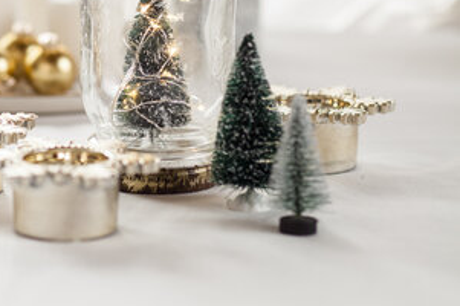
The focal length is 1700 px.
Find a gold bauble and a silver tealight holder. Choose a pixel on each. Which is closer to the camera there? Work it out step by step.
Gold bauble: pixel (49, 68), depth ≈ 129.3 cm
Silver tealight holder: pixel (64, 187), depth ≈ 95.9 cm
Comparison: 95.9 < 129.3
Closer to the camera: silver tealight holder
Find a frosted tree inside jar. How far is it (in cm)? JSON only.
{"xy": [159, 43], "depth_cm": 107.2}
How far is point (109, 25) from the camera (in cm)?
110.4
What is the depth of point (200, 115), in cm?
109.6
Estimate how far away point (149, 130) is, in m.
1.076
